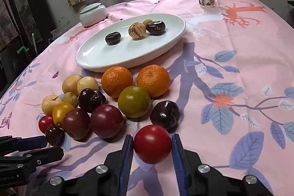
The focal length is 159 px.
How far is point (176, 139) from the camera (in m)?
0.112
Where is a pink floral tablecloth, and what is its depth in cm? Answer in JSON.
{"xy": [259, 75], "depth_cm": 19.1}
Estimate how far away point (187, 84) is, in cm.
21.8
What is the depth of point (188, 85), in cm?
21.5
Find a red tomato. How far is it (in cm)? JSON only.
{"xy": [152, 148], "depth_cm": 11.1}
